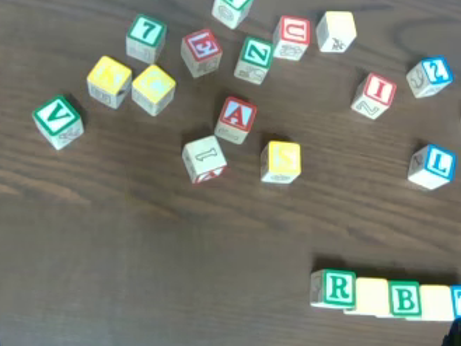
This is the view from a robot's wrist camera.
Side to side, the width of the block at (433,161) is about 41 millimeters.
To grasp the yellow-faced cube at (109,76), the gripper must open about 35 millimeters.
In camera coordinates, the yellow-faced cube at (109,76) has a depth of 409 millimeters.
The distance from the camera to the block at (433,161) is 440 millimeters.
